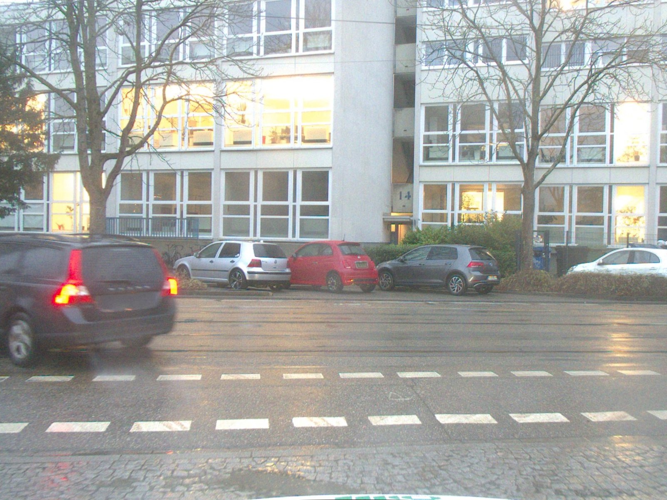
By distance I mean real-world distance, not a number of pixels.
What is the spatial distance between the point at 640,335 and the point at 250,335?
6.69 m

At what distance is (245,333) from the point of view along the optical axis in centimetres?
1102

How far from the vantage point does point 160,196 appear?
112ft

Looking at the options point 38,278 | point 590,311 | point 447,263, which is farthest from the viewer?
point 447,263

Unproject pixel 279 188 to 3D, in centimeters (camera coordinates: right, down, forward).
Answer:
(-277, -305, 3498)

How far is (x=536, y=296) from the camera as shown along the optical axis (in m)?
19.6

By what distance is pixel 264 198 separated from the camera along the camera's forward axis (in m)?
33.4

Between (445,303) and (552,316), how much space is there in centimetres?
350

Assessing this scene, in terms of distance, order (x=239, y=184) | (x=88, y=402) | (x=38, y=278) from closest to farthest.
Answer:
(x=88, y=402) < (x=38, y=278) < (x=239, y=184)

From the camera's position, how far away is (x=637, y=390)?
736cm

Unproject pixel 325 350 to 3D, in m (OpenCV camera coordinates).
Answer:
(-0.11, 1.34, 9.48)

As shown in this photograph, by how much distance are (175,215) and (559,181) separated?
18632mm

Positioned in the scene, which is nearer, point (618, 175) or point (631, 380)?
point (631, 380)

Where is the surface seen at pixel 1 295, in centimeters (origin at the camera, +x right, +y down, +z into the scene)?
(-417, 54, 860)

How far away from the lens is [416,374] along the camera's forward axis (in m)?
8.13

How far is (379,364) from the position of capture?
872cm

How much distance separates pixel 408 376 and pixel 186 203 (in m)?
23.7

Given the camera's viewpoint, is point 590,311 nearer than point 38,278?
No

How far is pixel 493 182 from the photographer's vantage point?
106 ft

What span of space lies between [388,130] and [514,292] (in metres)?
15.2

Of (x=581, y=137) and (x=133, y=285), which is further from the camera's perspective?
(x=581, y=137)

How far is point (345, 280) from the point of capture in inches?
767

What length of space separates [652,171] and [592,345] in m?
23.8
